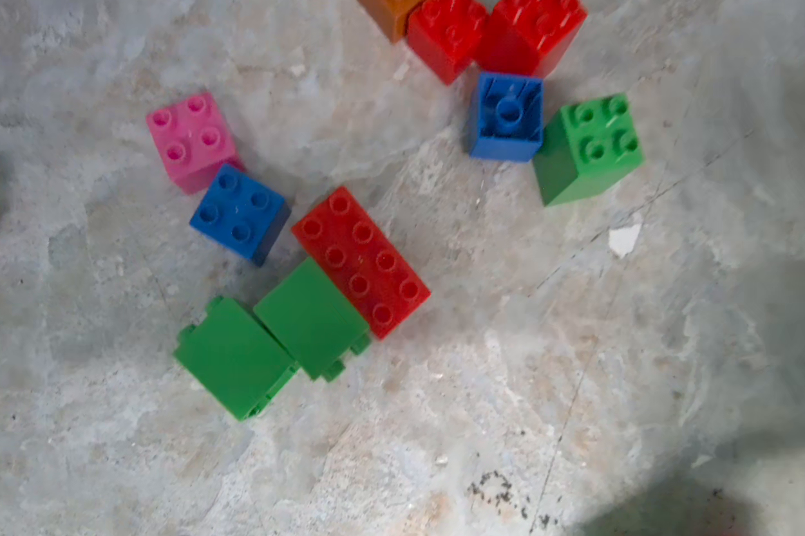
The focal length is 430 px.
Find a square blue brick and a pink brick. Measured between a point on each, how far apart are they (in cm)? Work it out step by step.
Square blue brick: pixel (506, 109), depth ≈ 21.5 cm
Pink brick: pixel (189, 127), depth ≈ 20.0 cm
Offset in the image plane ≈ 15.1 cm
Depth offset = 21.5 - 20.0 = 1.5 cm
Total distance = √(offset in the image plane² + depth offset²) = √(15.1² + 1.5²) = 15.2 cm
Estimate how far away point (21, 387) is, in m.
0.200
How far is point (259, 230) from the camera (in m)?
0.197
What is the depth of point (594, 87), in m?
0.239
